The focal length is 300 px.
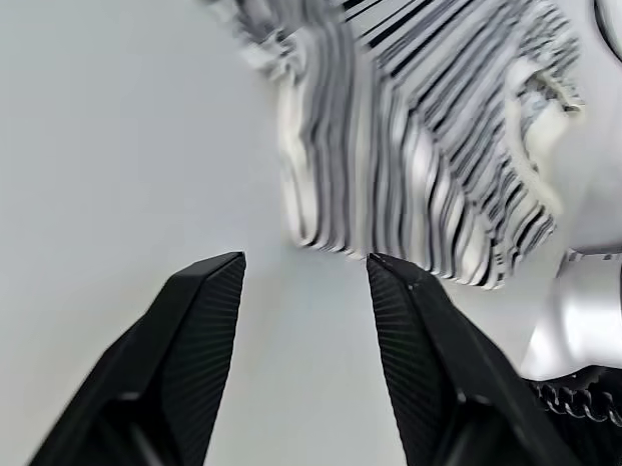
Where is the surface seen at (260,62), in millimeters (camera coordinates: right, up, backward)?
(-21, 72, -132)

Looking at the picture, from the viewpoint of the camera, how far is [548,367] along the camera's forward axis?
0.26m

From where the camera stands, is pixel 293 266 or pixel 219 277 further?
pixel 293 266

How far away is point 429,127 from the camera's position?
0.595 feet

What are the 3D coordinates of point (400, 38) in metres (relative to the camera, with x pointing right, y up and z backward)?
(0.052, 0.112, -0.180)

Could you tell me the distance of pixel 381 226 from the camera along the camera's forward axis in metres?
0.15

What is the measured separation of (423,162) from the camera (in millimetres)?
164

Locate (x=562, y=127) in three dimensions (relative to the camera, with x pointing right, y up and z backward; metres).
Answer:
(0.228, 0.096, -0.275)

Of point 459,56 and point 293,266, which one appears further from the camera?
point 459,56

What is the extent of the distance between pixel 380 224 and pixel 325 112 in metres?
0.06

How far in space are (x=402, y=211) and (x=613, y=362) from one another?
0.25 meters

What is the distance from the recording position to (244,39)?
0.13m

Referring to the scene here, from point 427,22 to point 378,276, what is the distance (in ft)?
0.63

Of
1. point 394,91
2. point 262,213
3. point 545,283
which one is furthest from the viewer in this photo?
point 545,283

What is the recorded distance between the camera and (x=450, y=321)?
59 mm

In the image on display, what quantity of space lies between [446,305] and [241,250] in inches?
3.05

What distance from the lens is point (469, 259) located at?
0.18 metres

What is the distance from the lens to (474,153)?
0.20 meters

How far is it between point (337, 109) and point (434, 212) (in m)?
0.08

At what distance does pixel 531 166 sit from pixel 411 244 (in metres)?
0.15

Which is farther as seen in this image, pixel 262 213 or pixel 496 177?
pixel 496 177

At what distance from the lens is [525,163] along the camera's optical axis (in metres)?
0.23

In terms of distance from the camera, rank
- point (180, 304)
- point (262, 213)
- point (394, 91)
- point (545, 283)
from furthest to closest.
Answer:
point (545, 283) → point (394, 91) → point (262, 213) → point (180, 304)
